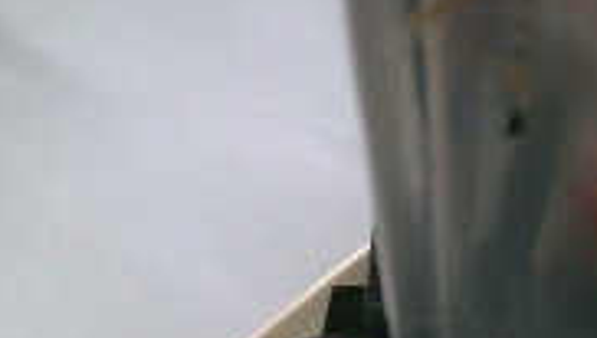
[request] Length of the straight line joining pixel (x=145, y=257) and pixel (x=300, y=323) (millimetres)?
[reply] ~114 millimetres
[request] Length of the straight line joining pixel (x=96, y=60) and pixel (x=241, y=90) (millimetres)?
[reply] ~89 millimetres
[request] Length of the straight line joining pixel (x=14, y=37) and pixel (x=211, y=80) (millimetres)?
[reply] ~131 millimetres
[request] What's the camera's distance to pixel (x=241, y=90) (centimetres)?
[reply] ~38.3 centimetres
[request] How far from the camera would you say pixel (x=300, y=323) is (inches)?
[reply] ~8.5 inches
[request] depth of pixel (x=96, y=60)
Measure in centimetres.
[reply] ~41.9 centimetres
